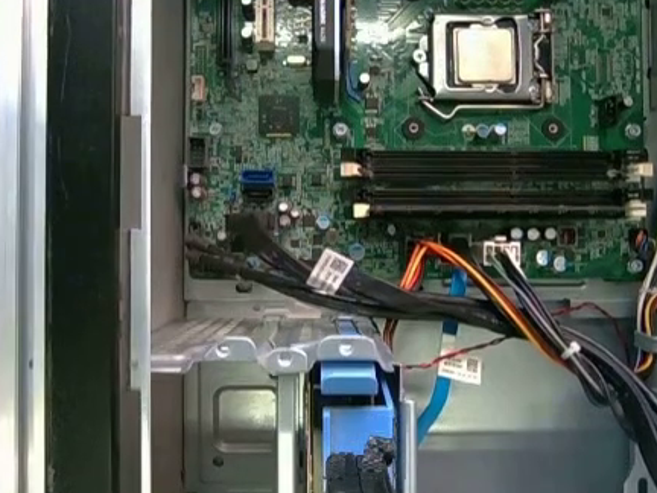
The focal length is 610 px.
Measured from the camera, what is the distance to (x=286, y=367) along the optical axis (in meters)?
0.176

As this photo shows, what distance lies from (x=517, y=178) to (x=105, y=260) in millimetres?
223

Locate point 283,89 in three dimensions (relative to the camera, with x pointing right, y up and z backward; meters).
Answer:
(-0.024, 0.083, -0.318)

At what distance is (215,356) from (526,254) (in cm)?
20.0

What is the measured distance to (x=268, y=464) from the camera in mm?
328

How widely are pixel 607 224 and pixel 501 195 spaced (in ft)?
0.205

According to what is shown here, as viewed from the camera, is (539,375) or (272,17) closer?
(272,17)

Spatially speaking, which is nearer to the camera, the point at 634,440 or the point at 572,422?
the point at 634,440

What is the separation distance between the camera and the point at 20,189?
1.090 feet

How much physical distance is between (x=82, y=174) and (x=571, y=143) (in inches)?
10.05

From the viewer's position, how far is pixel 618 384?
25.8 centimetres

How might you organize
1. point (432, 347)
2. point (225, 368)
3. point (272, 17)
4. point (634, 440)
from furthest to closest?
point (225, 368)
point (272, 17)
point (432, 347)
point (634, 440)

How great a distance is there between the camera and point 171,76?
29.0cm

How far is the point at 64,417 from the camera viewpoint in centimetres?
15.8

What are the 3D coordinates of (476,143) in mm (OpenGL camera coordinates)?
(78, 54, -319)

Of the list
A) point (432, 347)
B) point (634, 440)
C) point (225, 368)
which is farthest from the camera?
point (225, 368)

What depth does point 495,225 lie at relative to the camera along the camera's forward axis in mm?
316

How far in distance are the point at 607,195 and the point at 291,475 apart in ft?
0.745

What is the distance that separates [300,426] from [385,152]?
0.171m

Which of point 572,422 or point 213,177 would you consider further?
point 572,422

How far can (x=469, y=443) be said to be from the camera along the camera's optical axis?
0.335 m

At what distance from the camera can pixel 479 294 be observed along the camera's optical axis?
11.08 inches

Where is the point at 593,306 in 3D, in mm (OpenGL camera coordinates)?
(141, -32, -322)
